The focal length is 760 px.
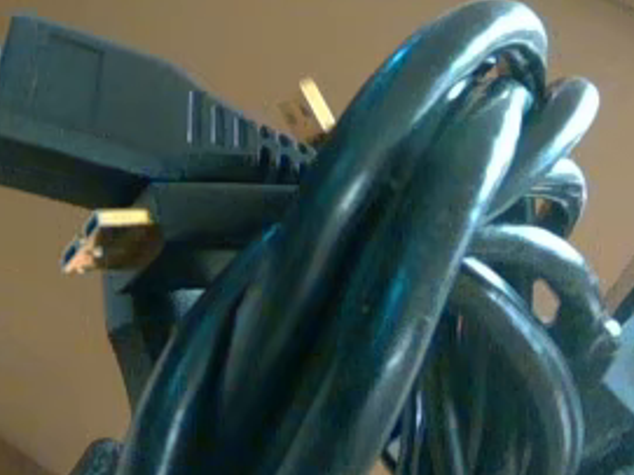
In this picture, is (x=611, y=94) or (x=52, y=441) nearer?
(x=611, y=94)

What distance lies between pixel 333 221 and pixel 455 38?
0.030m

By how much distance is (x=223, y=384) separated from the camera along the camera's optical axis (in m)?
0.078

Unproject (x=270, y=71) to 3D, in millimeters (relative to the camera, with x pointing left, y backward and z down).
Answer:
(53, -830, -182)

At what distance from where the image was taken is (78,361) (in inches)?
34.33

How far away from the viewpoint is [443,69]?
9.0 centimetres

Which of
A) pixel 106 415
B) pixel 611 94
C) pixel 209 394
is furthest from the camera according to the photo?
pixel 106 415

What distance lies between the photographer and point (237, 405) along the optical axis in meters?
0.077

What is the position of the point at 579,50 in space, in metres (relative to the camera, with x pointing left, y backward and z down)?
(-0.258, -0.811, -0.189)

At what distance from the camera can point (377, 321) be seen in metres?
0.077

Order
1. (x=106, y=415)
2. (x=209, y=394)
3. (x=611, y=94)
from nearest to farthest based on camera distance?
(x=209, y=394)
(x=611, y=94)
(x=106, y=415)

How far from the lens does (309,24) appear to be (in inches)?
32.33

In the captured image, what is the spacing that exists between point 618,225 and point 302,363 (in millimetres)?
813

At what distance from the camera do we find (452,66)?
91 millimetres

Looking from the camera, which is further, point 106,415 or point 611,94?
point 106,415

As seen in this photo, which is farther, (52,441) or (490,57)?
(52,441)

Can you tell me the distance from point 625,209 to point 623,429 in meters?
0.669

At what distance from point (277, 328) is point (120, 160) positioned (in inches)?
2.05

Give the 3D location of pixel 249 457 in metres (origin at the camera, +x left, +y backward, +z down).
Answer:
(0.007, -0.076, 0.022)

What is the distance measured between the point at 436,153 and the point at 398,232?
0.011m

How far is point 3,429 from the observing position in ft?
2.888

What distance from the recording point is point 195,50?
0.831m
